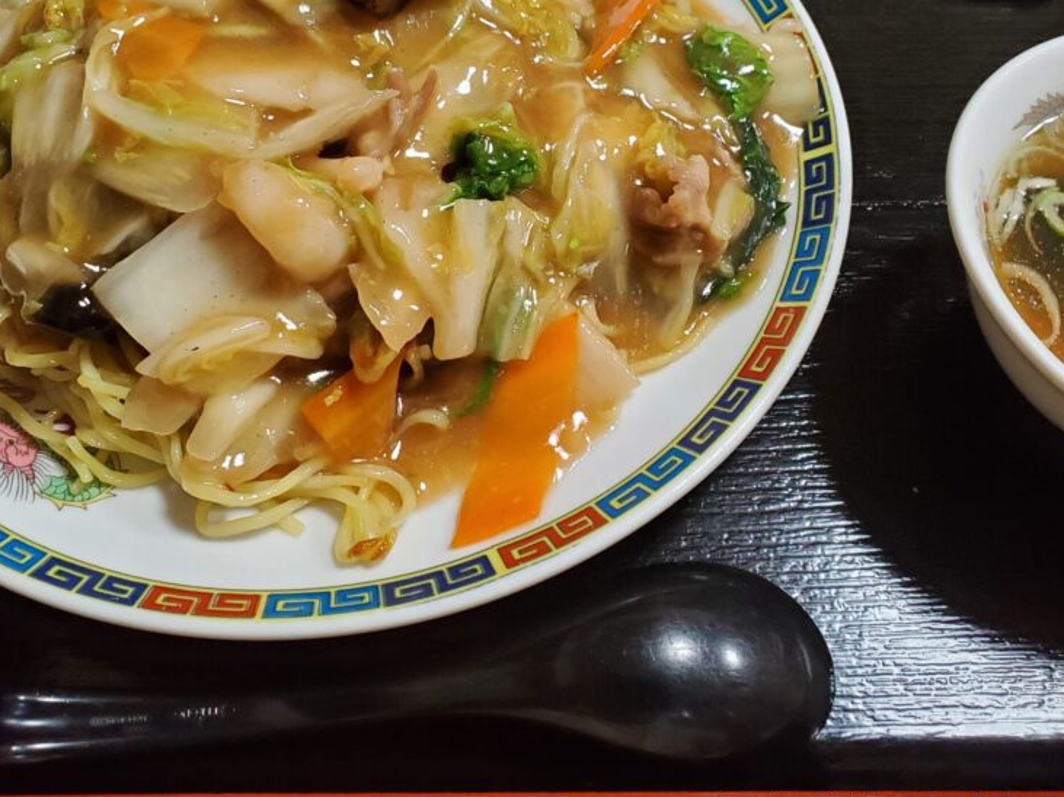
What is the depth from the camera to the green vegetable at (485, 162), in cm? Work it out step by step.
Edges: (443, 168), (539, 167)
Physical size parallel to the image plane ≈ 2.2 cm
Apparent size = √((539 - 443)² + (168 - 167)²) = 96 px
Focal length ≈ 1090 px
Depth = focal length · physical size / apparent size = 1090 · 2.2 / 96 = 25.0 cm
